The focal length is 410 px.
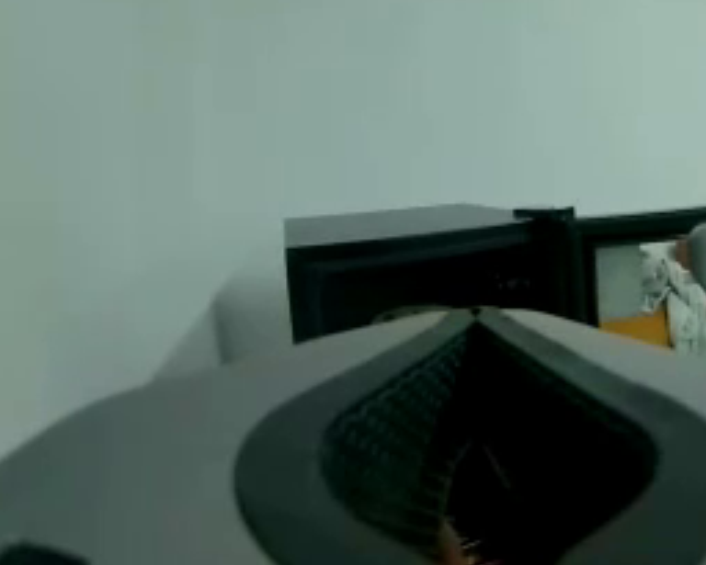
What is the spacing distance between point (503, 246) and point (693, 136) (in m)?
1.19

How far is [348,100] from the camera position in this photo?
36.38 inches

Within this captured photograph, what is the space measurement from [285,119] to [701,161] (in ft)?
4.61

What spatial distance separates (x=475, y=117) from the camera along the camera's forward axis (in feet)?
3.18

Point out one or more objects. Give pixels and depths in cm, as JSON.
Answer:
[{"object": "cabinet", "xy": [420, 263], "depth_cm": 57.2}]

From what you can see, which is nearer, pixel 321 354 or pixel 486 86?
pixel 321 354

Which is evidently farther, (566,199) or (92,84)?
(566,199)

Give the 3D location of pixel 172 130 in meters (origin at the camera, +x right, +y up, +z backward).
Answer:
(-0.411, 0.302, -0.892)

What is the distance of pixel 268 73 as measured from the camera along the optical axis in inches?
34.85

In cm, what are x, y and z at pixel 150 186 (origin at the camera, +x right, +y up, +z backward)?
(-45.1, 18.3, -91.9)

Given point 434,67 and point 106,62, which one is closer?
point 106,62

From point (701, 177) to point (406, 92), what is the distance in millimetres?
1138

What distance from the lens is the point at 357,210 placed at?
3.273 feet

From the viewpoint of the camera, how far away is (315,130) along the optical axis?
0.93 metres

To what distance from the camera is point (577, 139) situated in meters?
1.02

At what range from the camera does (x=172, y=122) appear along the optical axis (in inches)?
34.92

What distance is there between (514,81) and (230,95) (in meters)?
0.72

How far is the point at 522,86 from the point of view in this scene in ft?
3.16
